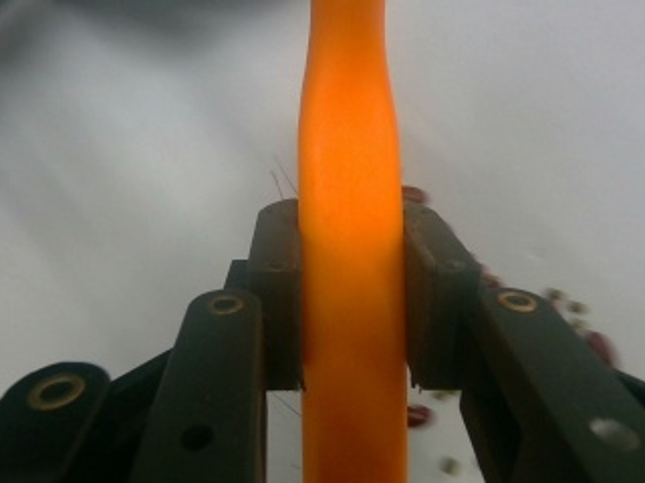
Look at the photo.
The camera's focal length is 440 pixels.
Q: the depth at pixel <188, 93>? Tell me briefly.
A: Pixel <188, 93> appears at a camera distance of 19.5 centimeters.
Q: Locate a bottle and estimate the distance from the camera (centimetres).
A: I don't see a bottle.
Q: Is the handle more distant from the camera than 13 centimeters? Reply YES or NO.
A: NO
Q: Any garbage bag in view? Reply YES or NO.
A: NO
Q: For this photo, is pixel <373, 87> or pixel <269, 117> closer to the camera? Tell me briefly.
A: Of pixel <373, 87> and pixel <269, 117>, the one in front from the camera's view is pixel <373, 87>.
